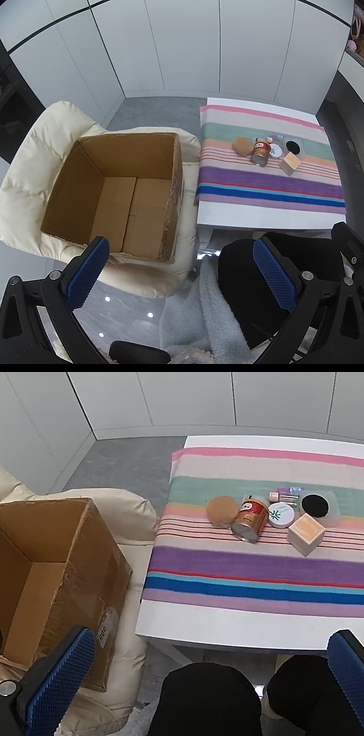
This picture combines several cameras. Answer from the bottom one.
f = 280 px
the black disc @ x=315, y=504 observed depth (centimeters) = 52.2
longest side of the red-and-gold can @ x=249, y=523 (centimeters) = 8.1
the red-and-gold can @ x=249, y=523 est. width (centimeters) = 5.3
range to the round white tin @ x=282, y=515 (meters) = 0.541
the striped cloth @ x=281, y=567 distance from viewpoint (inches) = 19.6
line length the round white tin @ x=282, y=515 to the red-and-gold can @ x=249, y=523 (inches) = 3.4
